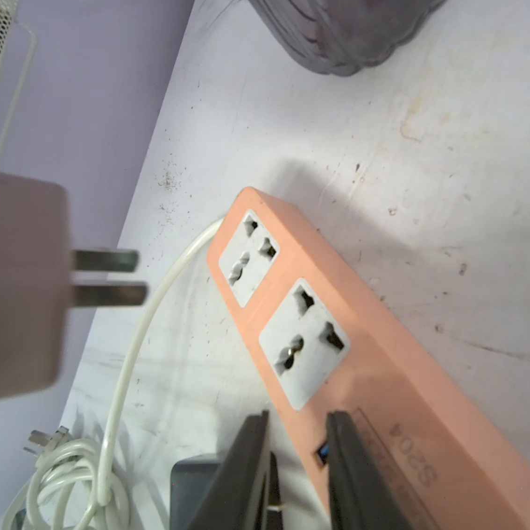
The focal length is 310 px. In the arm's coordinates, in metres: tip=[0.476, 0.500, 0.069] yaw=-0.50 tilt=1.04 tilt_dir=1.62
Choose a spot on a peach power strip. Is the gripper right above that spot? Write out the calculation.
Peach power strip: at (338, 356)
Where the gripper would land: (322, 427)
Error right in the image ≈ 0.009 m
Error up in the image ≈ 0.021 m
Image right, in the arm's axes = (cos(yaw), sin(yaw)) = (cos(-0.50), sin(-0.50)) = (0.878, -0.479)
Image up, in the arm's axes = (-sin(yaw), cos(yaw)) = (0.479, 0.878)
Move = error right × image right + error up × image up = 0.009 × (0.878, -0.479) + 0.021 × (0.479, 0.878) = (0.018, 0.014) m
New position = tip + move = (0.476, 0.500) + (0.018, 0.014) = (0.494, 0.514) m
Distance to move = √(0.018² + 0.014²) = 0.023 m
Lined up (within 0.02 m)? 0.023 ≥ 0.02, so no
